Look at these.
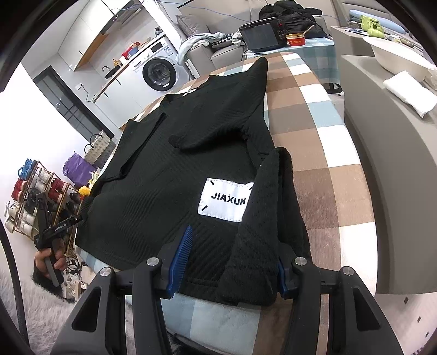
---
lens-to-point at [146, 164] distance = 31.2 cm
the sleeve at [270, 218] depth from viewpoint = 9.7 cm
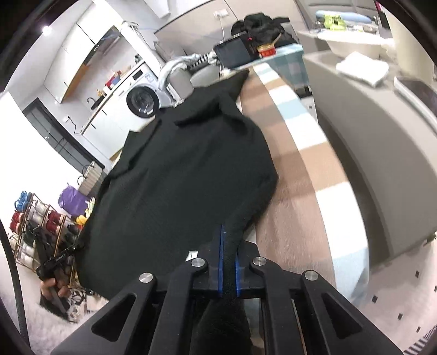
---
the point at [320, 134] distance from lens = 18.7 cm
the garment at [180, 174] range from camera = 26.4 cm
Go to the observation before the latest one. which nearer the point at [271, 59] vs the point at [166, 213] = The point at [166, 213]
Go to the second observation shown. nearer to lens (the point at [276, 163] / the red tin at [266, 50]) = The point at [276, 163]
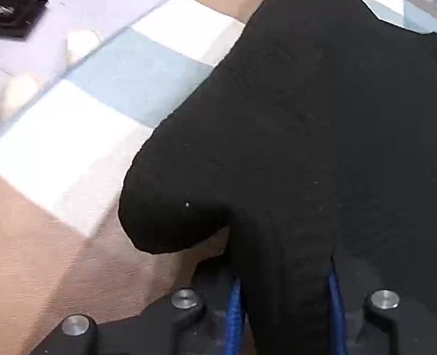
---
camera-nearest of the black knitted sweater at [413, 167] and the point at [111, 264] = The point at [111, 264]
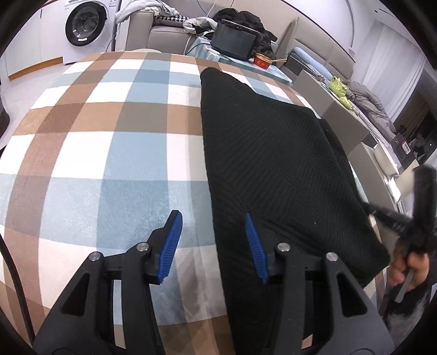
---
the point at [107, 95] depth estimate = 20.3 cm
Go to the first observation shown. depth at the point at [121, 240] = 21.8 cm
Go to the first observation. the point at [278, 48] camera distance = 71.8 cm
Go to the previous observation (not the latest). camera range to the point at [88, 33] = 88.2 cm
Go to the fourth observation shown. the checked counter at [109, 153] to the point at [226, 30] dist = 97.0 cm
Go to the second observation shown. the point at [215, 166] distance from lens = 23.5 cm
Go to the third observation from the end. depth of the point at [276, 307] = 5.0 cm
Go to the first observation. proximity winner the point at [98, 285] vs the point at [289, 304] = The point at [98, 285]
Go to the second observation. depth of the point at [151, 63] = 145.2 cm
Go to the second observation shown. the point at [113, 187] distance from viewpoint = 40.0 cm
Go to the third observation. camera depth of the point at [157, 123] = 19.4 cm
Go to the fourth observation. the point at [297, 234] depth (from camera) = 14.5 cm
